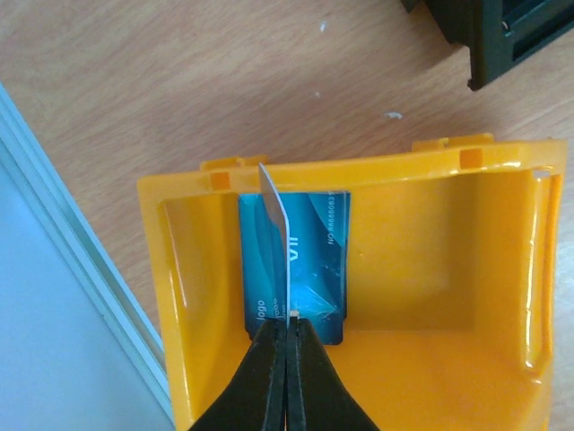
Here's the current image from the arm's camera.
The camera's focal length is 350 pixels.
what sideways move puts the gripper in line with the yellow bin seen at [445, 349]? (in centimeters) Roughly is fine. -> Right by 9 cm
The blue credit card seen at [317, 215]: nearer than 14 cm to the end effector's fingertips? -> Yes
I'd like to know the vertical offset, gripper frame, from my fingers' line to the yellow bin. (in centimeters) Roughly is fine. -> Down by 8 cm
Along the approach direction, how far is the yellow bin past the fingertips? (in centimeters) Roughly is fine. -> 7 cm
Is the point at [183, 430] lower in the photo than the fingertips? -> Yes
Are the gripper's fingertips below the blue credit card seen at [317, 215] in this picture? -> Yes
